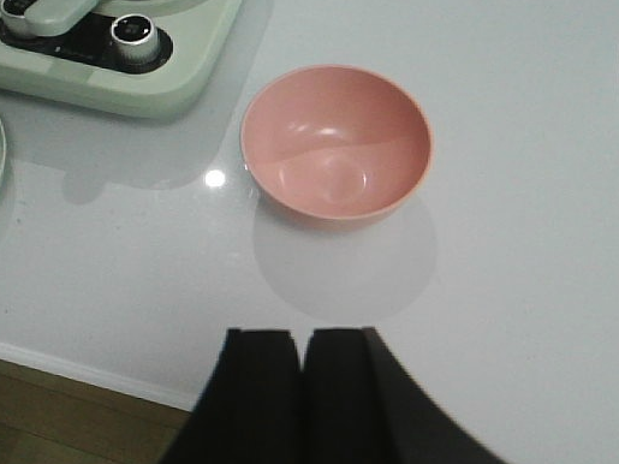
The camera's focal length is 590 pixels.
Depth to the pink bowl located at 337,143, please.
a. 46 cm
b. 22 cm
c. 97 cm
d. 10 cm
a
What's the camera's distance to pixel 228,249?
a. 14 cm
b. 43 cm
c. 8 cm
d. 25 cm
b
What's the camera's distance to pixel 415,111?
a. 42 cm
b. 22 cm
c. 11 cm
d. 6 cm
a
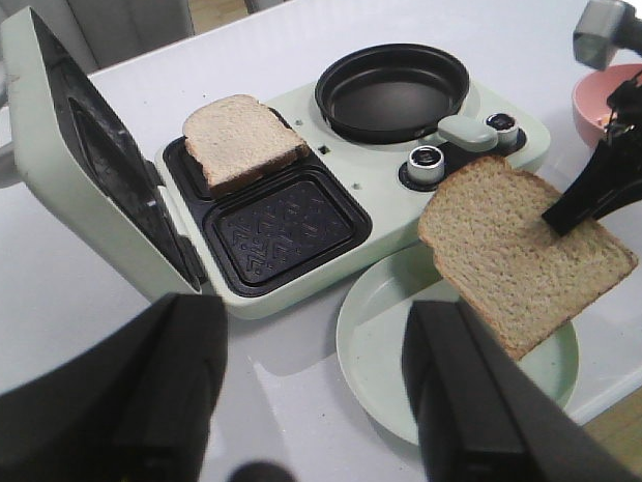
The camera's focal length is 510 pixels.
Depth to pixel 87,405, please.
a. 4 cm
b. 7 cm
b
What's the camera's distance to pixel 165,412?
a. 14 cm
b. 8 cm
b
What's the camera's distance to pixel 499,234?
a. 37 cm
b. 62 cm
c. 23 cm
a
